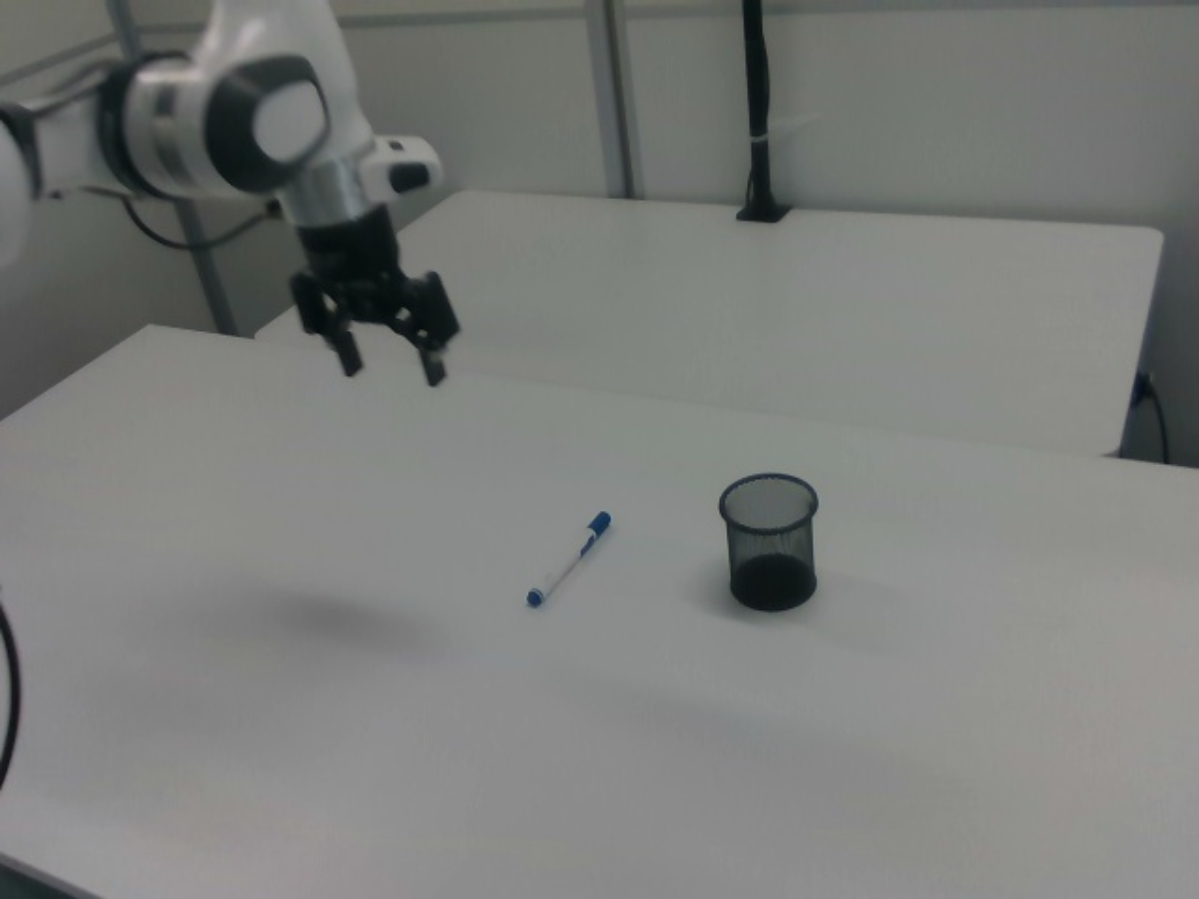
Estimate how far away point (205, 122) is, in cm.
74.9
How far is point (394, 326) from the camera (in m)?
0.957
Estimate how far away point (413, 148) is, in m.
0.906
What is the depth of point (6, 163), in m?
0.598
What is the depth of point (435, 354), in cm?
97.4
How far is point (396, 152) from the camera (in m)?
0.895
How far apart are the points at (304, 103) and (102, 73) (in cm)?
14.6
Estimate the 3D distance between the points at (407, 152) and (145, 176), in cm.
20.0
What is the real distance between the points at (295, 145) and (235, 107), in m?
0.051
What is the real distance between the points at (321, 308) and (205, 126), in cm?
28.3
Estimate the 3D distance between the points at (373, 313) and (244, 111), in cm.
23.3
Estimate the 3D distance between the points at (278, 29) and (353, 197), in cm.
13.6
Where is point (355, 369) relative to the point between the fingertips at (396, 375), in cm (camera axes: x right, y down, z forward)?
-4.0, -0.6, 1.6
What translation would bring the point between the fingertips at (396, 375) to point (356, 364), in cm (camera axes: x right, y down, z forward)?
-3.9, -1.1, 1.7
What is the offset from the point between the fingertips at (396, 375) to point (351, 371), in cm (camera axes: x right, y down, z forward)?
-4.3, -0.4, 1.1
